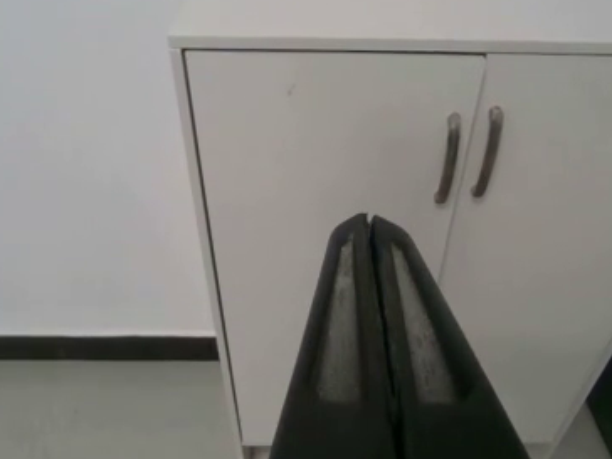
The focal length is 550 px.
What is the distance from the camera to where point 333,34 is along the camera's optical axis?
0.391m

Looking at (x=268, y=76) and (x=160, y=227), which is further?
(x=160, y=227)

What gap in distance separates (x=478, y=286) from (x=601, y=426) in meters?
0.527

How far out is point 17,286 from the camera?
2.933 ft

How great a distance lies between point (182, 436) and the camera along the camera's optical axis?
35.21 inches

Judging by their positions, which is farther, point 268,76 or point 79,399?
point 79,399

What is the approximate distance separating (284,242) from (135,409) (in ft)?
1.896

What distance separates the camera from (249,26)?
1.324 feet

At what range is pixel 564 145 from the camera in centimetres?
44.6

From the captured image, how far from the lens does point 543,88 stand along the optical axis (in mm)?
415

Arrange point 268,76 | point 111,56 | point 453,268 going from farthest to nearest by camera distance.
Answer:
point 111,56
point 453,268
point 268,76

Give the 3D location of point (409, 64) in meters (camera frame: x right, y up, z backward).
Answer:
(0.074, 0.118, -0.401)

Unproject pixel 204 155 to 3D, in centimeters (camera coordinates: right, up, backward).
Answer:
(-8.0, 5.8, -44.5)

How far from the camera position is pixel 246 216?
0.484m

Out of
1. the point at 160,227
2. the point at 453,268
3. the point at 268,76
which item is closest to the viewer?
the point at 268,76

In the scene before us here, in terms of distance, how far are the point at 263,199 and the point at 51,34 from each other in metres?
0.365

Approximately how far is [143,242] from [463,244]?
0.505 m

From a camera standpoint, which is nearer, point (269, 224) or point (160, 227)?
point (269, 224)

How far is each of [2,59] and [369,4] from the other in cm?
46.0

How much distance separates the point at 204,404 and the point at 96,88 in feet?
1.759

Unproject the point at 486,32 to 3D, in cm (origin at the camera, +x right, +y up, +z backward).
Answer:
(13.1, 14.2, -40.2)

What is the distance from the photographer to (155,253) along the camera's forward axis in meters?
0.849

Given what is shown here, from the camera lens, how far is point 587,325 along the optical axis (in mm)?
590
